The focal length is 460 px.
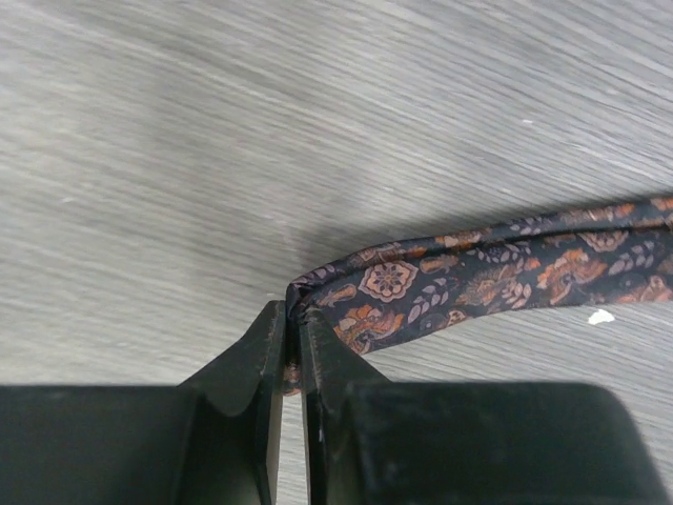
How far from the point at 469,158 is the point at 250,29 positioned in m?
0.090

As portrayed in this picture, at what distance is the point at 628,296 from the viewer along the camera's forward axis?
0.200 meters

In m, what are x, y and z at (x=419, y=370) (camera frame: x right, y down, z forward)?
(0.036, 0.052, 0.202)

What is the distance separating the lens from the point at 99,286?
16.4 cm

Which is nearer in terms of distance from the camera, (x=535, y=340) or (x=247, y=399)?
(x=247, y=399)

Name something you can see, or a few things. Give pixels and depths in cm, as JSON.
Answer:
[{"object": "tabletop", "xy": [122, 138], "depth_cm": 14.8}]

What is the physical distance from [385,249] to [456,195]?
34 millimetres

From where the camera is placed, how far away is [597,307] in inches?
8.18

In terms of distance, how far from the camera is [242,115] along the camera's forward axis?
0.503ft

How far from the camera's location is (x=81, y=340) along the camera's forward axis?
0.169 m

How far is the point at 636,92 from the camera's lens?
177 millimetres

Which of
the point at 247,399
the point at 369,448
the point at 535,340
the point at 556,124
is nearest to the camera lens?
the point at 369,448

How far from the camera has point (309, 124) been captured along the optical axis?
0.159 metres

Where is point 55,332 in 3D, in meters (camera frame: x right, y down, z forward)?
(-0.109, 0.031, 0.166)

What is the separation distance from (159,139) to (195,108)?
1.6 centimetres

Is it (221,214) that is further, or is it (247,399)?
(221,214)

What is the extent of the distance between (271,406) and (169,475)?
0.202 feet

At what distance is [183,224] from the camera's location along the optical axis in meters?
0.162
